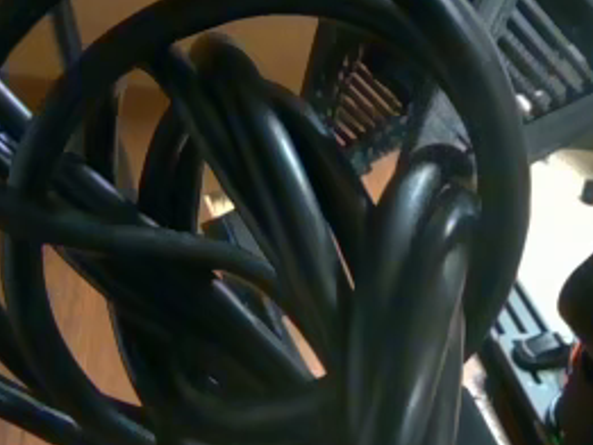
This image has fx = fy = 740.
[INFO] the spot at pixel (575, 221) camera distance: 264 centimetres
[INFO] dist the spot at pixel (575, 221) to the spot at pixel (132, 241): 273 centimetres
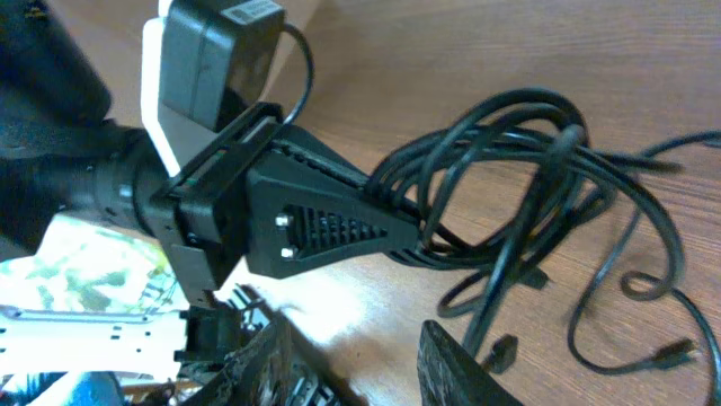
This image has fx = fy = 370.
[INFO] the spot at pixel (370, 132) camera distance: 63 centimetres
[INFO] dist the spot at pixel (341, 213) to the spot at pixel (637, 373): 29 centimetres
